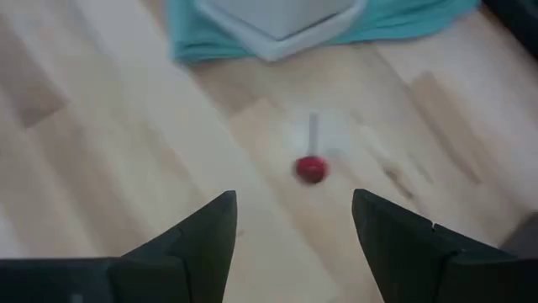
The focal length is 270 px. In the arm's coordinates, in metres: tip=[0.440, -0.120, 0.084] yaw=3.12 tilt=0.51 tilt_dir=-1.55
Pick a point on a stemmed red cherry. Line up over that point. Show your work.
Stemmed red cherry: pixel (311, 169)
Where the gripper would land: (287, 198)
Gap right in the picture ~ 0.016 m
Gap up in the picture ~ 0.019 m
Picture right, in the arm's axes = (cos(yaw), sin(yaw)) = (cos(3.12), sin(3.12)) = (-1.000, 0.022)
Picture up, in the arm's axes = (-sin(yaw), cos(yaw)) = (-0.022, -1.000)
Move = gap right * picture right + gap up * picture up = 0.016 * (-1.000, 0.022) + 0.019 * (-0.022, -1.000) = (-0.016, -0.019) m
New position = tip + move = (0.440, -0.120) + (-0.016, -0.019) = (0.424, -0.139) m
Distance to move = sqrt((-0.016)**2 + (-0.019)**2) = 0.025 m
Lined up to begin with (within 0.02 m)? 0.025 >= 0.02, so no
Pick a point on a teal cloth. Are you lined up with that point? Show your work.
Teal cloth: pixel (403, 18)
Where the gripper would land: (287, 198)
Gap right in the picture ~ 0.089 m
Gap up in the picture ~ 0.137 m
Picture right, in the arm's axes = (cos(yaw), sin(yaw)) = (cos(3.12), sin(3.12)) = (-1.000, 0.022)
Picture up, in the arm's axes = (-sin(yaw), cos(yaw)) = (-0.022, -1.000)
Move = gap right * picture right + gap up * picture up = 0.089 * (-1.000, 0.022) + 0.137 * (-0.022, -1.000) = (-0.092, -0.135) m
New position = tip + move = (0.440, -0.120) + (-0.092, -0.135) = (0.348, -0.255) m
Distance to move = sqrt((-0.092)**2 + (-0.135)**2) = 0.163 m
Lined up (within 0.02 m)? 0.163 >= 0.02, so no
